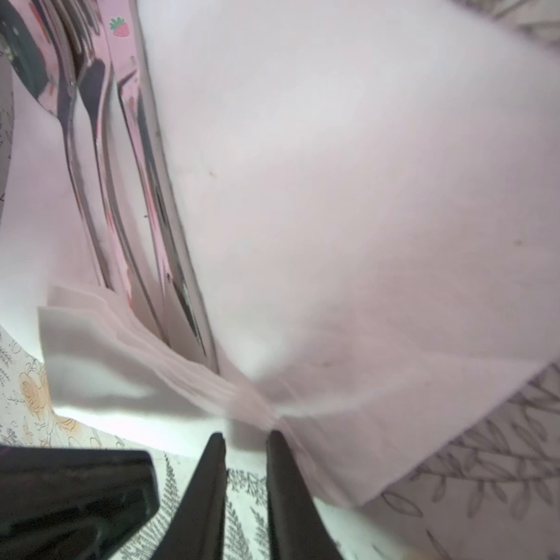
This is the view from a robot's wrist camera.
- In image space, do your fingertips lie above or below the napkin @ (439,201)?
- In the frame, the fingertips are below the napkin @ (439,201).
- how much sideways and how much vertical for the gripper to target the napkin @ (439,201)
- Move the gripper 39 mm right and 71 mm up.
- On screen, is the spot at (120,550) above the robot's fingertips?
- No.
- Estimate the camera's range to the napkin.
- 62 mm from the camera.
